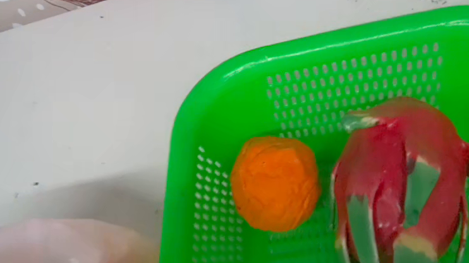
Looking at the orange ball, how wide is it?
Best guess: 65 millimetres.
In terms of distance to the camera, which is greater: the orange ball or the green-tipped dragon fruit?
The orange ball is deeper.
